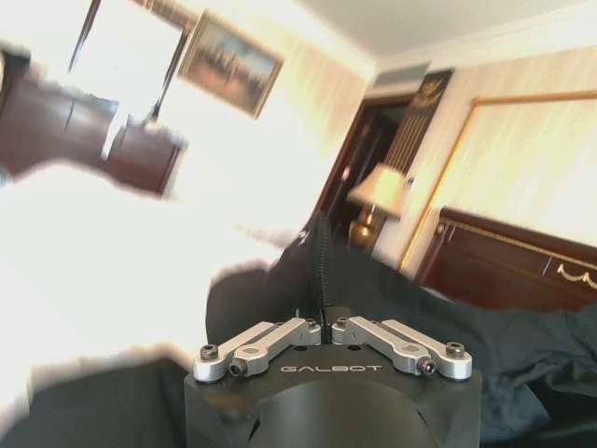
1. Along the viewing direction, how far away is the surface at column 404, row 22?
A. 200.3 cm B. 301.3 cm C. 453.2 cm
B
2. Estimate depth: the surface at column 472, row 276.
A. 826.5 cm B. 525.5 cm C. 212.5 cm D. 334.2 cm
C
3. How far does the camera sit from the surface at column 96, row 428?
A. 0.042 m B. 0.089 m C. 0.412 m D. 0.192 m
D
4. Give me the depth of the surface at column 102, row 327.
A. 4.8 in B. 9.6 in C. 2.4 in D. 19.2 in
D
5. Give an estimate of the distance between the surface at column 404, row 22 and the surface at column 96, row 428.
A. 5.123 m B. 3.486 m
B
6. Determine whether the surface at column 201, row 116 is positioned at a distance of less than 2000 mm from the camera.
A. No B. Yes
A
